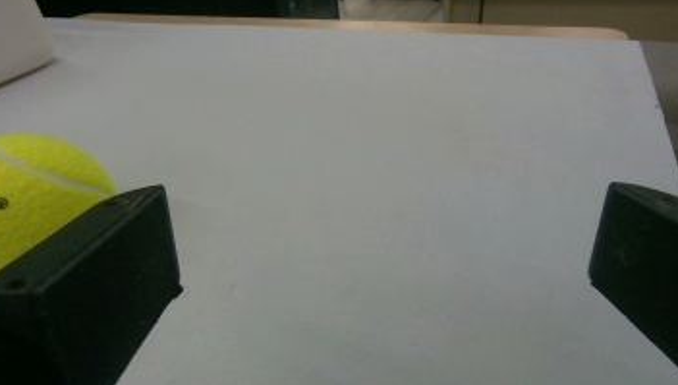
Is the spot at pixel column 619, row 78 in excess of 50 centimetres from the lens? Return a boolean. False
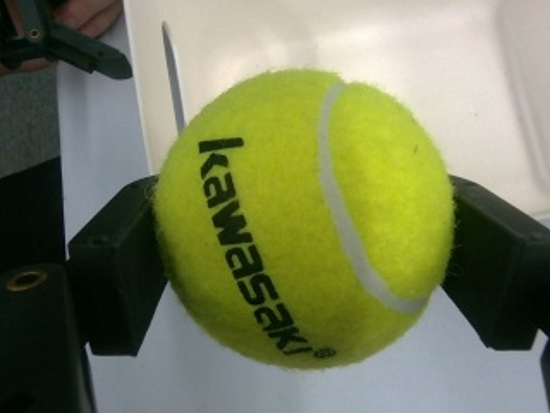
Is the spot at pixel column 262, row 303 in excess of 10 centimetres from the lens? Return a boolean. False
